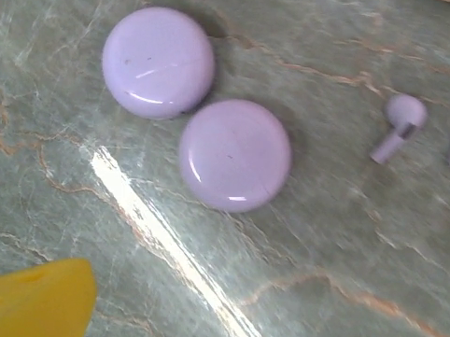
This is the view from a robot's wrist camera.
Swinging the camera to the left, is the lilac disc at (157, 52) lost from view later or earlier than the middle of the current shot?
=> later
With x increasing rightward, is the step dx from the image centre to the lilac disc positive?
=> no
